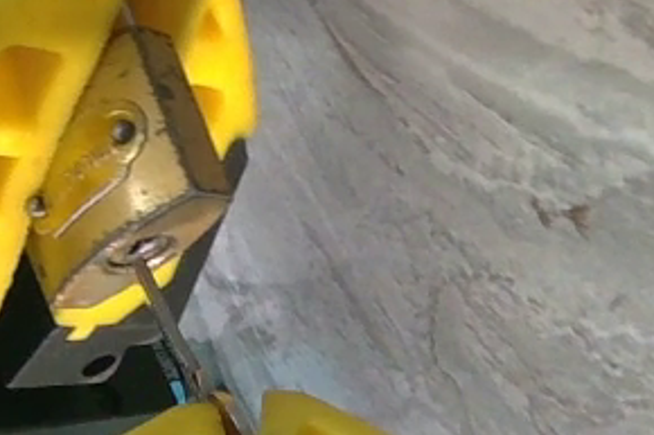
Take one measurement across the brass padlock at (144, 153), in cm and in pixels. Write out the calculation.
Physical size ≈ 2.6 cm
Edge pixels: (30, 203), (206, 126)
Apparent size = sqrt((206 - 30)^2 + (203 - 126)^2) = 192 px
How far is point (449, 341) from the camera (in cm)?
15.8
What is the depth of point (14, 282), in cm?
13.0
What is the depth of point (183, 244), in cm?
11.8
